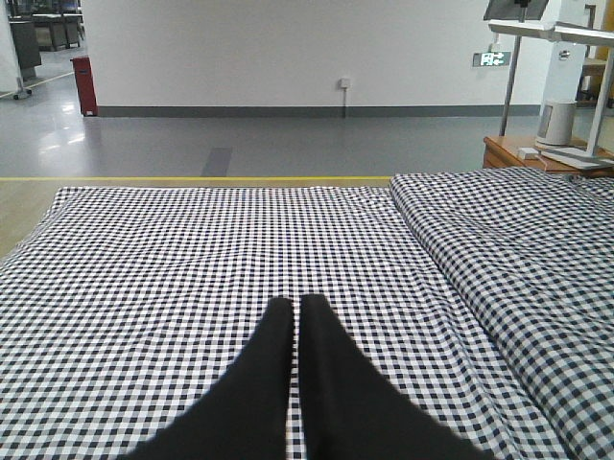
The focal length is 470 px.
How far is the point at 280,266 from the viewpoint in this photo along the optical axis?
106.0cm

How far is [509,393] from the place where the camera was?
71.2cm

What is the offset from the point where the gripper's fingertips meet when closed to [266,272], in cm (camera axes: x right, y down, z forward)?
(-6.5, 10.6, 91.6)

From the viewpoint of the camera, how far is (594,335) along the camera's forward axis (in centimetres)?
72.7

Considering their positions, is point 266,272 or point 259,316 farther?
point 266,272

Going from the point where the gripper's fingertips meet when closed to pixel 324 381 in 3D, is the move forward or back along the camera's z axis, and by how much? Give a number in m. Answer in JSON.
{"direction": "back", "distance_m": 0.042}

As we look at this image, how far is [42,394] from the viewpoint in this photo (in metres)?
0.709

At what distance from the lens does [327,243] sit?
116.8cm

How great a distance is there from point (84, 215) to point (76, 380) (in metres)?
0.690

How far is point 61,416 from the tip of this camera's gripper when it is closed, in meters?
0.694

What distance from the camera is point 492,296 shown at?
85.0 cm

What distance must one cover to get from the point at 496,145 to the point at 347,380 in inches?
83.57

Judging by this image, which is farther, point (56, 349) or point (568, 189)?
point (568, 189)

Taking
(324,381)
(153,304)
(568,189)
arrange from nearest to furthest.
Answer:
1. (324,381)
2. (153,304)
3. (568,189)

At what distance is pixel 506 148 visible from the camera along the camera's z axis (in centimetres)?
194.6

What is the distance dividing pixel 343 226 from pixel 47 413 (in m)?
0.791

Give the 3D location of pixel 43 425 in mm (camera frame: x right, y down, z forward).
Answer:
(-347, 297, 659)

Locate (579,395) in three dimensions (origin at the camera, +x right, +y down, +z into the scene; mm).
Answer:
(370, 241, 624)

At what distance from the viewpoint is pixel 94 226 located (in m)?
1.252

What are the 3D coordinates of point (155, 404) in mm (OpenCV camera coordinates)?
(-202, 280, 690)

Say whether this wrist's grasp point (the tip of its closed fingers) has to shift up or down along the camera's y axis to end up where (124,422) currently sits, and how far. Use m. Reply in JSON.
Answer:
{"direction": "down", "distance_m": 0.263}

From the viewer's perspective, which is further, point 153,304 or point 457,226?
point 457,226

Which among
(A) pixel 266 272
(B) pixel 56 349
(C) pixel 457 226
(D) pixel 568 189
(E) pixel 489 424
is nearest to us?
(E) pixel 489 424

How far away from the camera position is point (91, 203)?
140.3 centimetres

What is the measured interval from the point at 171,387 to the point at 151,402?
37 millimetres

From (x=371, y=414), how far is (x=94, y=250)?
1.168 meters

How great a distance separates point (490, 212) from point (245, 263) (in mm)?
626
